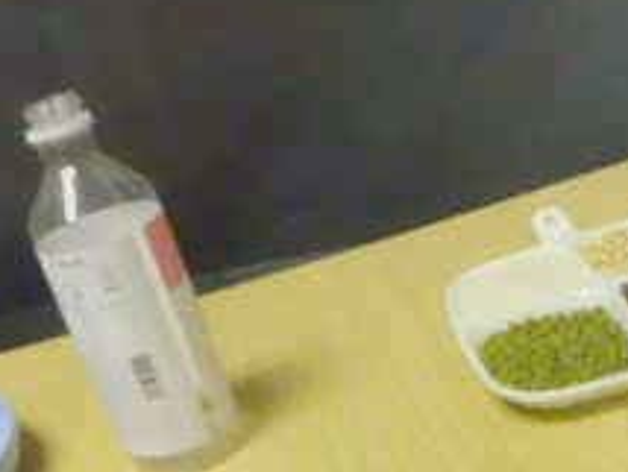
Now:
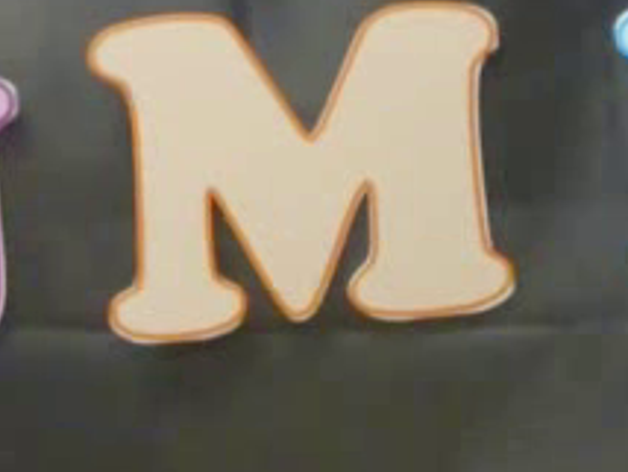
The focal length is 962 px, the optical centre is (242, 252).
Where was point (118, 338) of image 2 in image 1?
out of view
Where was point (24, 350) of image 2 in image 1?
out of view
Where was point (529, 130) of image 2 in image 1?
out of view
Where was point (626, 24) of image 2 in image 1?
out of view
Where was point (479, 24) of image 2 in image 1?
out of view
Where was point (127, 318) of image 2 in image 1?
out of view
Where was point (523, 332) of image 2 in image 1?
out of view
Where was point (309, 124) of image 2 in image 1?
out of view
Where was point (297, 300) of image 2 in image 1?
out of view
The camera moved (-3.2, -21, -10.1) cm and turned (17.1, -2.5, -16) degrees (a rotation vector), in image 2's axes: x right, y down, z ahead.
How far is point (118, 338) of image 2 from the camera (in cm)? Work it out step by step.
Match in image 1: out of view, so can't triangulate
Depth by eye ~ 85.1 cm
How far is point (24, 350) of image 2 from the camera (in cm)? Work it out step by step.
Match in image 1: out of view, so can't triangulate
Depth by eye ~ 85.7 cm
